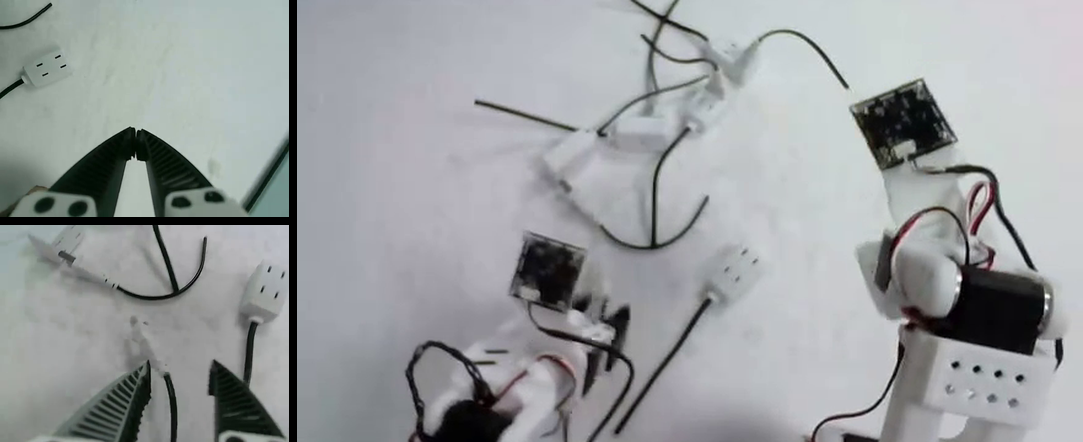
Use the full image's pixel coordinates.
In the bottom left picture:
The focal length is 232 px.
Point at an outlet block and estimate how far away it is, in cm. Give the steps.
Position in the image: (264, 292)
Opposite edges: (247, 285), (285, 298)
Span in pixels = √((285 − 247)² + (298 − 285)²) = 40 px
True span ≈ 3.2 cm
Distance from the camera = focal length × true span ÷ span in pixels = 232 × 3.2 ÷ 40 = 18.6 cm
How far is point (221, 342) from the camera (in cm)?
19.1
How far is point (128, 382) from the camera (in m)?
0.106
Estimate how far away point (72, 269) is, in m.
0.213
